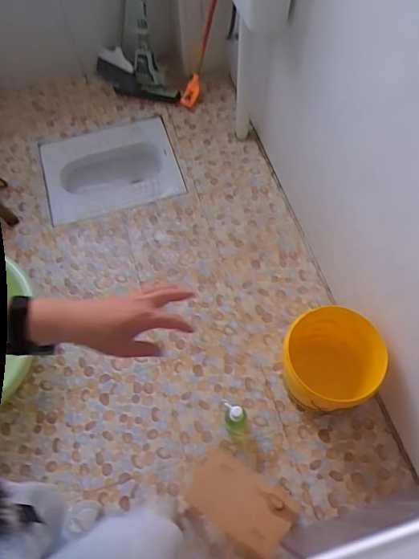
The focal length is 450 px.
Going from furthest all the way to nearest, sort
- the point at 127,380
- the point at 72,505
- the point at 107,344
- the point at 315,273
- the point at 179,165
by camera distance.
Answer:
1. the point at 179,165
2. the point at 315,273
3. the point at 127,380
4. the point at 72,505
5. the point at 107,344

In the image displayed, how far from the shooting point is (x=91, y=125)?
1.76 meters

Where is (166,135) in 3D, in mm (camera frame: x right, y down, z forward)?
(-165, -555, 1718)

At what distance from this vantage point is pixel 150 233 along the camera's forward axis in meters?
1.59

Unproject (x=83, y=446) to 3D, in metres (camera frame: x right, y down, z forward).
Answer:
(-0.364, 0.483, 1.294)

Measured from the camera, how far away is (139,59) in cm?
165.9

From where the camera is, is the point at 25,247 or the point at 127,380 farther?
the point at 25,247

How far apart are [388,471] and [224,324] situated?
63.9cm

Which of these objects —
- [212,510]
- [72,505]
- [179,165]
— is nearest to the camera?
[212,510]

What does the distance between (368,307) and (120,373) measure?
0.88 meters

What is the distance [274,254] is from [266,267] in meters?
0.06

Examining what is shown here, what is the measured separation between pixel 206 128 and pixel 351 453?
1241 millimetres

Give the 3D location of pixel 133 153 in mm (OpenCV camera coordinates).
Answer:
(-289, -479, 1702)

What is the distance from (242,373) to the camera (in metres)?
1.39

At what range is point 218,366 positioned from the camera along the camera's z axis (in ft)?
4.58

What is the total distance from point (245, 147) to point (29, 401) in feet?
3.79

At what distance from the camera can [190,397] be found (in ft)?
4.47

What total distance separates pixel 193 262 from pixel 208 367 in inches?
14.77

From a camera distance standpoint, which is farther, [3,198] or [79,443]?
[3,198]

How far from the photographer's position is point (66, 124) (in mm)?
1794

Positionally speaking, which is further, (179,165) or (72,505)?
(179,165)

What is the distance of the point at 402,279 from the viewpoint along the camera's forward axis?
1554mm

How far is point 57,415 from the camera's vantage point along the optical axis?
4.348ft
